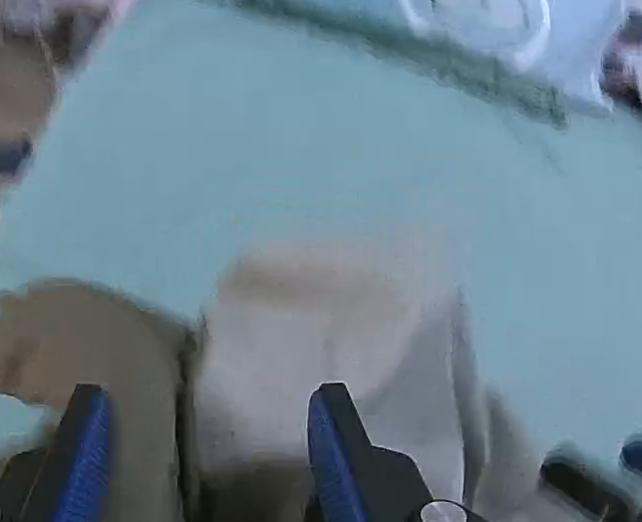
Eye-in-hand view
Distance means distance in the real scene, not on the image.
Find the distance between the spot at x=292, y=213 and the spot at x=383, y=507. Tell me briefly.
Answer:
That's roughly 19.7 inches.
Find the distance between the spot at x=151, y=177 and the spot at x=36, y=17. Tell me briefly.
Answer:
That's roughly 58.2 inches.
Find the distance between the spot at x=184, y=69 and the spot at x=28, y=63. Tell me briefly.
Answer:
That's roughly 42.6 inches.
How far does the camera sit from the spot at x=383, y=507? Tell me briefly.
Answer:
I'd say 3.4 inches.
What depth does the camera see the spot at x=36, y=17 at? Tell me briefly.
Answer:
I'd estimate 65.0 inches.
